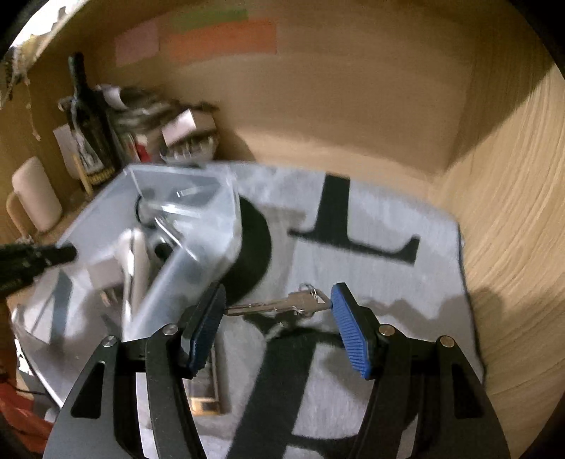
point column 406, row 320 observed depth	18.0 centimetres
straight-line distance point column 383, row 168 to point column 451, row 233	16.9 centimetres
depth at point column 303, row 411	12.9 centimetres
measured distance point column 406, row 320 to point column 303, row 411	13.2 centimetres
